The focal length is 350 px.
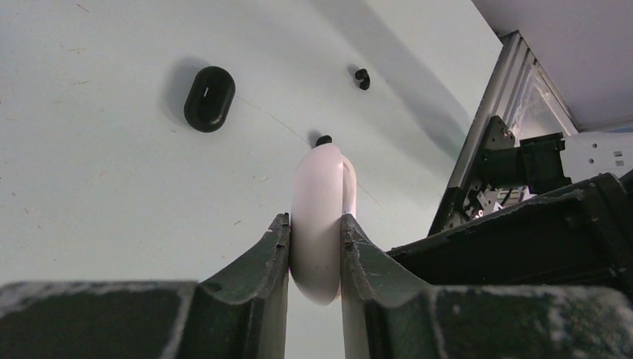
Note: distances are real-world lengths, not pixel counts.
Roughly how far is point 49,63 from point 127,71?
5.6 centimetres

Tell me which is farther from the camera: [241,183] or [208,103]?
[241,183]

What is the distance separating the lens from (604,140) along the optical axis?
394 mm

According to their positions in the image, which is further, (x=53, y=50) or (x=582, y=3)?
(x=582, y=3)

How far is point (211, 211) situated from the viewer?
1.123 ft

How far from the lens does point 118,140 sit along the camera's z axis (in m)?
0.307

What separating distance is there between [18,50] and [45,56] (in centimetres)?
1.7

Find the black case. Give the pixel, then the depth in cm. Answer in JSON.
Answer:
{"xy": [209, 99], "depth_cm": 32.9}

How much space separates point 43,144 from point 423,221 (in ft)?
1.430

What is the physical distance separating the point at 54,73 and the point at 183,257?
18.9 cm

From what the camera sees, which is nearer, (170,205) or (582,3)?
(170,205)

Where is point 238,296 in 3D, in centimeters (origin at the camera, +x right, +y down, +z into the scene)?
(-1.5, 2.3, 6.8)

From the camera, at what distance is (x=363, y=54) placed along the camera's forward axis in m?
0.465

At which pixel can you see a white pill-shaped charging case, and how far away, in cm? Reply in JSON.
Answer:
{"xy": [318, 194], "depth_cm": 13.5}

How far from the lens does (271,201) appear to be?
37.6 cm

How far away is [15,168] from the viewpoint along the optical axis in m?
0.269

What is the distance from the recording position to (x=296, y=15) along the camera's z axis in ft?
1.359

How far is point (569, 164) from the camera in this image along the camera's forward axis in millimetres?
430

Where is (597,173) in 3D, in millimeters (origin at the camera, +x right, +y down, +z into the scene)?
(332, -7, 403)
